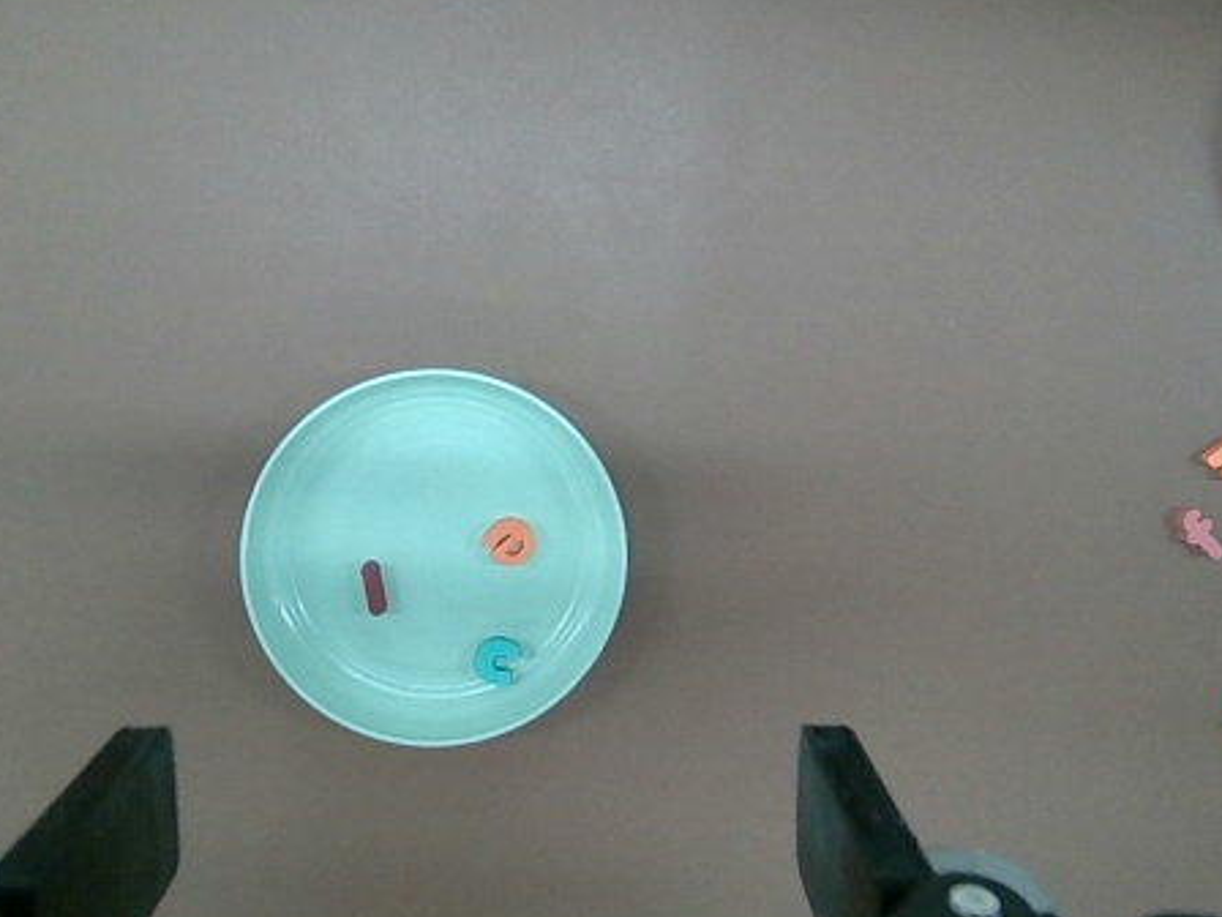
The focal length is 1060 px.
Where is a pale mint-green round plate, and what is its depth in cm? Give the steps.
Pixel: (399, 473)
Opposite edges: (241, 559), (626, 559)
Size in the image = 626 - 241 = 385 px
Physical size ~ 19.8 cm
Distance = focal length * physical size / size in the image = 1060 * 19.8 / 385 = 54.5 cm
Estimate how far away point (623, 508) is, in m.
0.575
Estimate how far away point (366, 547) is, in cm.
56.1
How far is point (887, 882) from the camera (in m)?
0.113
